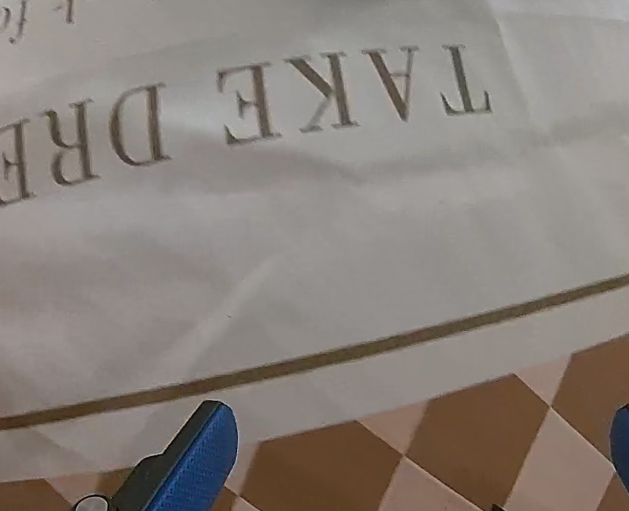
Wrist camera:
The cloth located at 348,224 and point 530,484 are 12.6 centimetres apart.
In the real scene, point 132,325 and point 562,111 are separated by 18.0 centimetres, point to point.
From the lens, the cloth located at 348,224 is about 16.2 centimetres away.
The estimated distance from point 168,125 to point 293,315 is 7.8 centimetres.
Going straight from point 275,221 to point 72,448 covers 11.2 centimetres.
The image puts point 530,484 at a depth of 16.4 centimetres.
